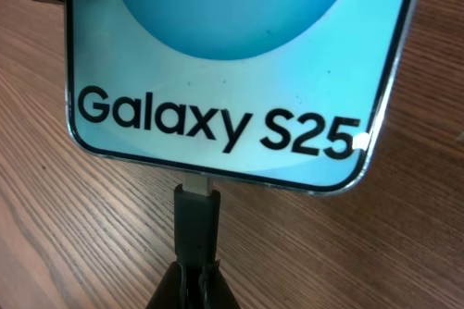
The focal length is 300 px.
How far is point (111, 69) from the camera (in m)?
0.070
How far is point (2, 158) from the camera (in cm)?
31.9
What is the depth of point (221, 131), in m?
0.068
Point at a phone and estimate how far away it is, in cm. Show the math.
Location: (225, 88)
Opposite edges: (66, 96), (388, 96)
Apparent size = 388 - 66 = 322 px
Physical size ≈ 7.2 cm
Distance = focal length × physical size / apparent size = 300 × 7.2 / 322 = 6.7 cm
